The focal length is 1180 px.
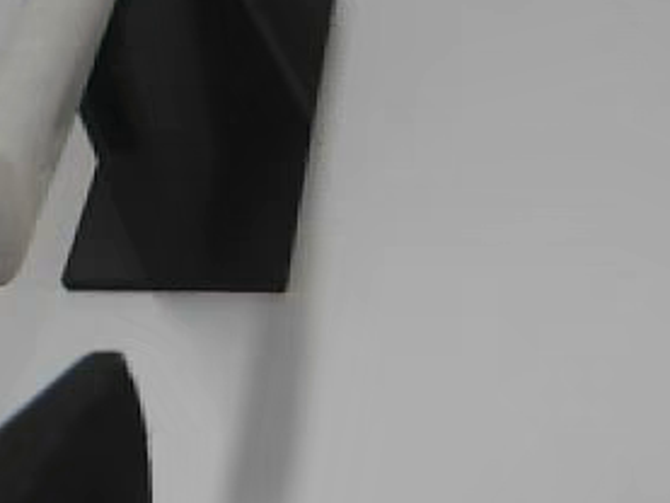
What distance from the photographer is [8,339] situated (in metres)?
0.420

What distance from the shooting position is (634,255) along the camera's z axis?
411 millimetres

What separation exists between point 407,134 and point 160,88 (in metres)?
0.120

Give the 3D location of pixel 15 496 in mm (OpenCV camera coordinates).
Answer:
(-24, 18, 93)

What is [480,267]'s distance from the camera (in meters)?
0.416

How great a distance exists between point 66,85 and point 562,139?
8.46 inches

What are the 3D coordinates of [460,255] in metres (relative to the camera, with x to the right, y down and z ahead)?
(0.045, 0.001, 0.419)

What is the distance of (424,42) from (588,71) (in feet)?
0.226

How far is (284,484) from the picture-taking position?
1.237ft

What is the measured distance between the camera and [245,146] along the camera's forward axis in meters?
0.454

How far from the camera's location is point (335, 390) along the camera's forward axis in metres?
0.394

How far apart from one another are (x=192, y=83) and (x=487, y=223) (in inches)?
4.54

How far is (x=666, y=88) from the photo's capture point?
1.491ft

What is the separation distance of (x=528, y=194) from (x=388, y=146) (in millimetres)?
58

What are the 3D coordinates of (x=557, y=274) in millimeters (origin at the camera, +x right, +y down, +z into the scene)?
(78, 8, 410)

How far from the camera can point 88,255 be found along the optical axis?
1.420ft

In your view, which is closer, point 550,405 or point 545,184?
point 550,405

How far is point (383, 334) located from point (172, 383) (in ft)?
0.232

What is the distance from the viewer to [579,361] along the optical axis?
0.390 meters
